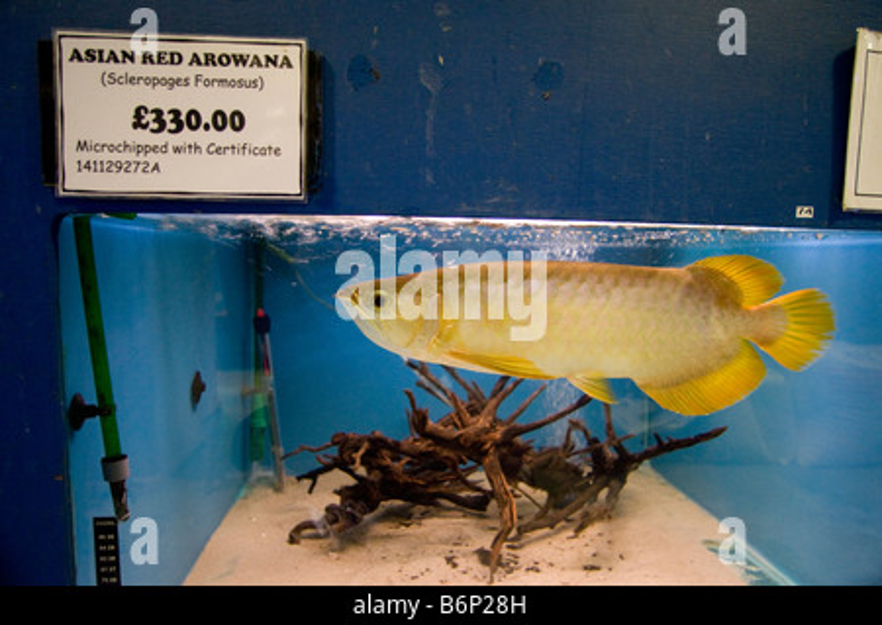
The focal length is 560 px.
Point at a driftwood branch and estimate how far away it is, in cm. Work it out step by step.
Pixel: (483, 451)
Opposite edges: (287, 455), (722, 432)
Size in the image = sqrt((722 - 287)**2 + (455 - 432)**2) = 436 px
Real size ~ 49.4 cm
Distance = focal length * real size / size in the image = 560 * 49.4 / 436 = 63.4 cm
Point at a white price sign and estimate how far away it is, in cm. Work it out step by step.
Pixel: (181, 116)
Opposite edges: (57, 110), (304, 122)
Size in the image = sqrt((304 - 57)**2 + (122 - 110)**2) = 247 px
Real size ~ 20.2 cm
Distance = focal length * real size / size in the image = 560 * 20.2 / 247 = 45.8 cm
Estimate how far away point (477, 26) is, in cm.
47.4
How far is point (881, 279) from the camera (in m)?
0.546
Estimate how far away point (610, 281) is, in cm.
39.7
